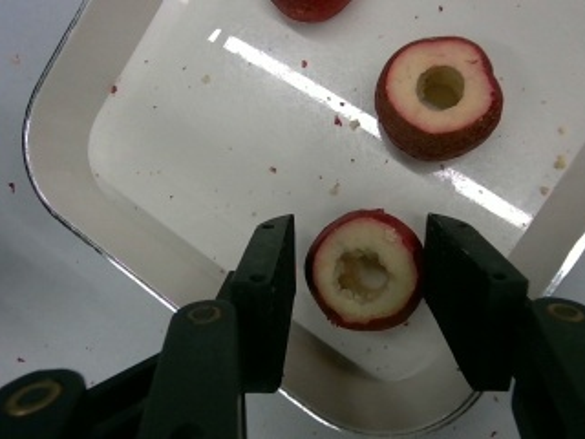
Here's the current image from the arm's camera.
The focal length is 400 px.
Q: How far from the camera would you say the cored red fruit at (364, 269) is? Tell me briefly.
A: Estimated at 0.097 m.
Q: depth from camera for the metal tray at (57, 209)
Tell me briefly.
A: About 0.123 m from the camera.
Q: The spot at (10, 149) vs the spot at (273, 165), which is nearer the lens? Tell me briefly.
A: The spot at (273, 165), by the look of it.
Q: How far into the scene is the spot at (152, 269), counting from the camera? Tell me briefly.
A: Around 0.119 m.
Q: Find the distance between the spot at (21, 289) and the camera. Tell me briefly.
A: Depth: 0.148 m.
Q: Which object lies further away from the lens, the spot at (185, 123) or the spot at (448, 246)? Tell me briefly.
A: The spot at (185, 123) is further.
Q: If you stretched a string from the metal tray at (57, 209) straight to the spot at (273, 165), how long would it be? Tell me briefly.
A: approx 0.065 m
